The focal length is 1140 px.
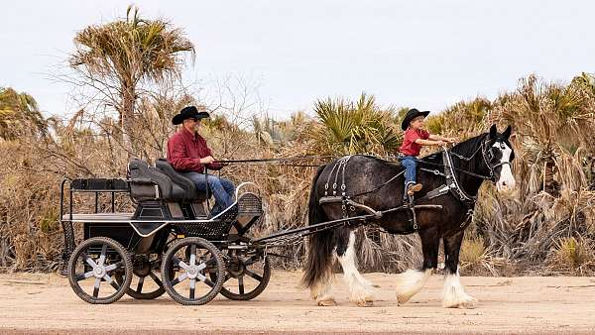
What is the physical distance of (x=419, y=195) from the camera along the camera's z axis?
14086 millimetres

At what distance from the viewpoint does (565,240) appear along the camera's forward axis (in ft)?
61.7

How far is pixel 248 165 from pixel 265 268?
447cm

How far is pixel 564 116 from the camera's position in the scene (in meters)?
19.9

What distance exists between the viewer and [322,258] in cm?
1448

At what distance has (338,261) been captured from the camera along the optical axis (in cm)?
1448

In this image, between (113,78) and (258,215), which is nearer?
(258,215)

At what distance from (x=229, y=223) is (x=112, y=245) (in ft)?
4.97

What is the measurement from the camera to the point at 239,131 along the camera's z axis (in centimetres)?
1927

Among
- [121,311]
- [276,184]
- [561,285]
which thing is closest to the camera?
[121,311]

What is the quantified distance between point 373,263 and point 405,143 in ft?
15.4

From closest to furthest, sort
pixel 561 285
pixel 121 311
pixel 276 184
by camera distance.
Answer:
pixel 121 311 → pixel 561 285 → pixel 276 184

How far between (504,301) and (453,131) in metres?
6.12

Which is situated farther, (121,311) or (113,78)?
(113,78)

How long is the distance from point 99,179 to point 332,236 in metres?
3.06

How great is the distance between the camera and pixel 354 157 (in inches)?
582

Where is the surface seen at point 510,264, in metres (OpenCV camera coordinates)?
(3.55, 1.62, 19.00)

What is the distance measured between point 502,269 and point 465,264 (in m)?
0.65

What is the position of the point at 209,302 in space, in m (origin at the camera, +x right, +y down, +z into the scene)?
(-1.14, 1.76, 14.77)

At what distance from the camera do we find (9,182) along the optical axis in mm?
19125

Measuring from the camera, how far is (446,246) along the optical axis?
14195 millimetres

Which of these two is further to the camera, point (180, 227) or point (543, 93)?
point (543, 93)

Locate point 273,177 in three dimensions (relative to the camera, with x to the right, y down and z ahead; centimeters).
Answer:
(-42, 18, 1950)
